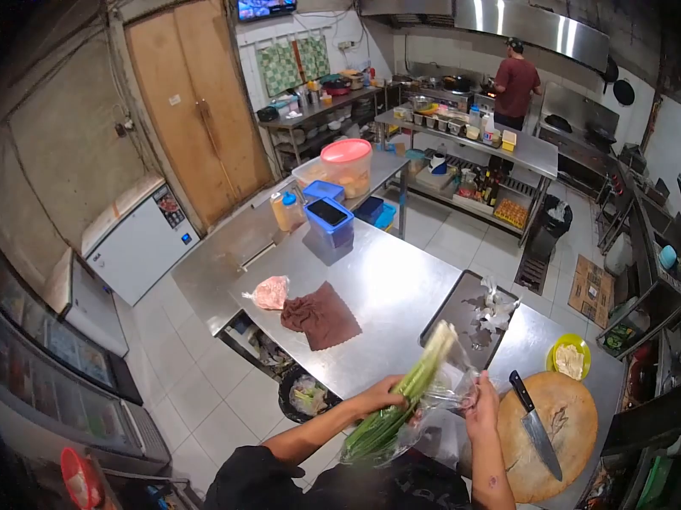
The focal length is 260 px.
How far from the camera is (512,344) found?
630mm

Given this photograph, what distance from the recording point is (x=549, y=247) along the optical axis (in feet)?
4.911

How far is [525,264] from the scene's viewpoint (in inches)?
63.56

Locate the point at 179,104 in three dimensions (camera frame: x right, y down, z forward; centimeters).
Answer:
(-122.9, -111.1, 144.1)

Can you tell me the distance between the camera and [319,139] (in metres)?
2.492

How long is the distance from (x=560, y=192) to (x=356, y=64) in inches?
97.99

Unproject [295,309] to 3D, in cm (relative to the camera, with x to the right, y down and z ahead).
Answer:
(-14.3, 17.3, 81.4)

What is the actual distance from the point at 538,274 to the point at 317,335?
1716 millimetres

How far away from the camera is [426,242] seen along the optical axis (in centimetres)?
200.1

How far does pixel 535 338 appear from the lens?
623 millimetres

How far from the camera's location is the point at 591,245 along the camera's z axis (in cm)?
148.6

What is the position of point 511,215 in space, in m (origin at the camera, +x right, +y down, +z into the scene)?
(1.309, -0.315, 1.697)

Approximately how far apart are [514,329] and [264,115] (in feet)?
7.625

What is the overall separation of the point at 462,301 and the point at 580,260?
1.676 meters

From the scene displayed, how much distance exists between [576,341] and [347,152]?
122.7cm

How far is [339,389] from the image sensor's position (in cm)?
65.1

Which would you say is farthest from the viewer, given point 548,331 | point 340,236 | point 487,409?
point 340,236

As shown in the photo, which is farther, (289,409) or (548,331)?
(289,409)

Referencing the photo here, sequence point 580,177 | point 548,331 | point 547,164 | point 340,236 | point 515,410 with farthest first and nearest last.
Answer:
point 580,177, point 547,164, point 340,236, point 548,331, point 515,410

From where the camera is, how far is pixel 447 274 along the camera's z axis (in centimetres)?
87.7

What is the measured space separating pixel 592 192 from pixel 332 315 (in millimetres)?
2885

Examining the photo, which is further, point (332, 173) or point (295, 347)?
point (332, 173)

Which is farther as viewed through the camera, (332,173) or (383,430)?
(332,173)
